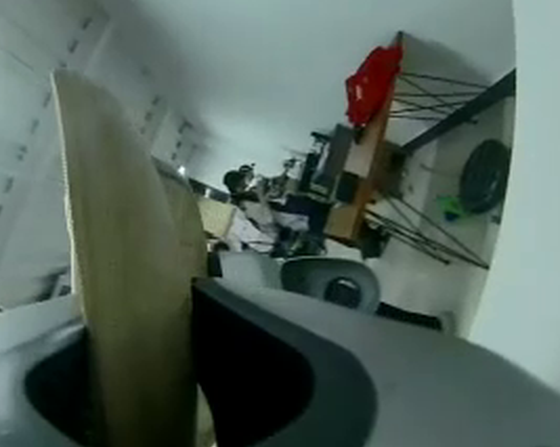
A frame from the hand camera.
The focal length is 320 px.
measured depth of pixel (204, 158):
16 ft
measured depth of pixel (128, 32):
7 ft
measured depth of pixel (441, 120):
7 ft
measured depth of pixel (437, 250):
7 ft
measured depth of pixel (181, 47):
7 ft
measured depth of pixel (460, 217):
7 ft
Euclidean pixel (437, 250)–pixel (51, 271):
11 ft
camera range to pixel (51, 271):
9 ft
